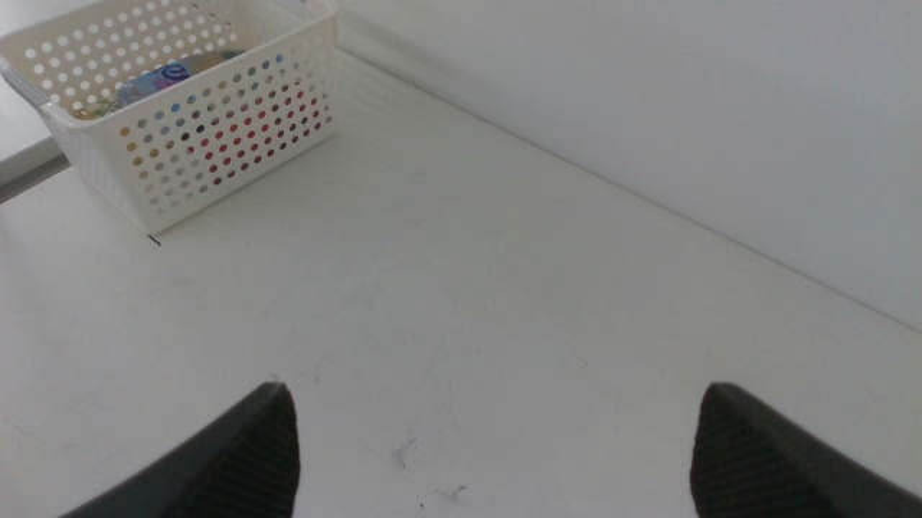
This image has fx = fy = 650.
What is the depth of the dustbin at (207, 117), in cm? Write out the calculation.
Real size ≈ 28.5 cm
Endpoints: (42, 117), (336, 117)
Size in pixels = 336 − 42 = 294 px
Distance from the camera = focal length × real size / size in pixels = 650 × 28.5 / 294 = 63.0 cm
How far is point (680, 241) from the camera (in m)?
0.64
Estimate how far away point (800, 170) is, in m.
0.55
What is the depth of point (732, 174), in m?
0.59
